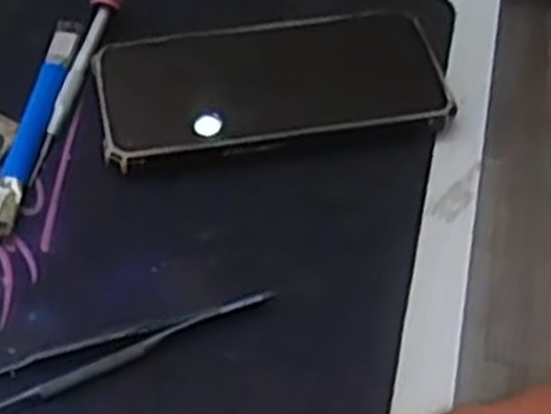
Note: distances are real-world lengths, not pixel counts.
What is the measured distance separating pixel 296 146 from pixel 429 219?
0.069 m

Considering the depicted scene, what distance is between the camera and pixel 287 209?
1.437 feet

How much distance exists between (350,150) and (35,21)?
0.605ft

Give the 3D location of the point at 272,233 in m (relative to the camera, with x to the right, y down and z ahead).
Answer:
(-0.002, 0.012, 0.431)

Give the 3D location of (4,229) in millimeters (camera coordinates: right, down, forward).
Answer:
(-119, 9, 422)

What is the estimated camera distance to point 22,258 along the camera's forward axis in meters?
0.418

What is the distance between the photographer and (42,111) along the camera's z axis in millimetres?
467

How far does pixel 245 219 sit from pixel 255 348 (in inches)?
2.46

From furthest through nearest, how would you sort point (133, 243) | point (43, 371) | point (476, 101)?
point (476, 101), point (133, 243), point (43, 371)

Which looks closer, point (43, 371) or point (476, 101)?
point (43, 371)

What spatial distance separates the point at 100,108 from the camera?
461mm

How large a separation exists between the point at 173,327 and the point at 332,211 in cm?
9.6

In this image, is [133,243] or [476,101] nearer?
[133,243]

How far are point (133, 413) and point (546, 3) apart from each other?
179.4 centimetres

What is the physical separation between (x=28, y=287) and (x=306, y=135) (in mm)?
144

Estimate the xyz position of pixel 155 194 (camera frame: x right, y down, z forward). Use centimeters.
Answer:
(-5.4, -0.6, 44.0)

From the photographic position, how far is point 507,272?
1868 mm

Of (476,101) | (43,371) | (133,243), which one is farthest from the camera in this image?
(476,101)

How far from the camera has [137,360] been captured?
0.385 metres

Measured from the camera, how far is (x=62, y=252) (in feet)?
1.387

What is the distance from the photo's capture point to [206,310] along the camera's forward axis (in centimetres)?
39.3

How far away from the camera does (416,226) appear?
44.7 cm
